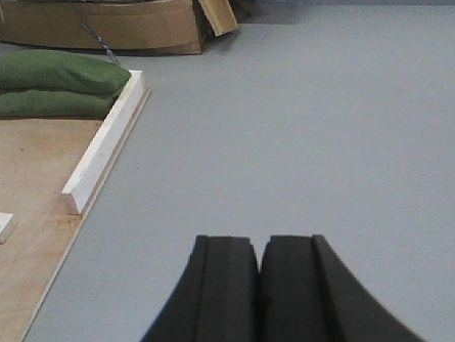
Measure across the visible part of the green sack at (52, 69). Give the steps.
Physical size ≈ 13.0 cm
Edges: (52, 88), (54, 50)
Size in pixels = √((54 − 52)² + (88 − 50)²) = 38 px
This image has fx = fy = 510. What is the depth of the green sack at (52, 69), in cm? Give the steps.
Distance from the camera = focal length × physical size / size in pixels = 510 × 13.0 / 38 = 174.5 cm
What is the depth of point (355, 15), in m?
2.457
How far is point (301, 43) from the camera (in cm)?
224.3
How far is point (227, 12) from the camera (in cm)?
223.6
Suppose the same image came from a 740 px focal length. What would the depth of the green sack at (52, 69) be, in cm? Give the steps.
Distance from the camera = focal length × physical size / size in pixels = 740 × 13.0 / 38 = 253.2 cm
